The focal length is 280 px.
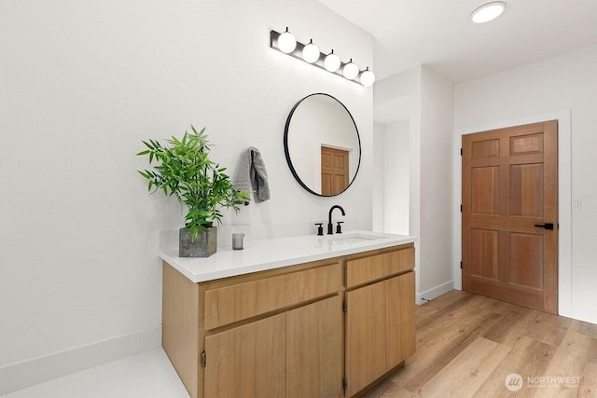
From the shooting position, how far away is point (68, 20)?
3.84ft

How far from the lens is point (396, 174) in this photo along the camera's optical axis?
4.49 m

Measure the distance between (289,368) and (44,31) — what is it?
1717mm

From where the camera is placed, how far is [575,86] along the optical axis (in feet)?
8.71

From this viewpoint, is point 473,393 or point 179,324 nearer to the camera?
point 179,324

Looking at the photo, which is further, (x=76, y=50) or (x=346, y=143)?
(x=346, y=143)

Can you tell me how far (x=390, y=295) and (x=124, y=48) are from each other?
1.88m

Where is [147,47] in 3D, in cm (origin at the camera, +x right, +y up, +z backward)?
(-74, 74, -135)

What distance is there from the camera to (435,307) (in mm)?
2881

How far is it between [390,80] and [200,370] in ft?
11.3

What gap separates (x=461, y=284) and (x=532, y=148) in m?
1.73

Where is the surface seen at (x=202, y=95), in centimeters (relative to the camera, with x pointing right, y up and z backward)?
(-53, 57, -152)

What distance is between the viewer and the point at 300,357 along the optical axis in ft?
3.92

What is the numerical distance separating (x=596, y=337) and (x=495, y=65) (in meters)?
2.70

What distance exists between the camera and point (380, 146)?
4602 millimetres

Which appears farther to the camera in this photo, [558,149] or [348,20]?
[558,149]

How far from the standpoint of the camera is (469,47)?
8.70 feet

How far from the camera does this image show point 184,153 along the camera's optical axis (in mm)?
1218

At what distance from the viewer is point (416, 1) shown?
2051mm

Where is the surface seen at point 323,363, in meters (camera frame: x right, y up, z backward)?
(0.11, -0.76, -1.28)

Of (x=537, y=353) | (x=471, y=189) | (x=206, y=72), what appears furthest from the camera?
(x=471, y=189)

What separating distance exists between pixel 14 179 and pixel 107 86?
1.72 feet

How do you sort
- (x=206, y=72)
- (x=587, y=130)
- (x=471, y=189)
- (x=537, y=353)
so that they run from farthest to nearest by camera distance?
(x=471, y=189) → (x=587, y=130) → (x=537, y=353) → (x=206, y=72)
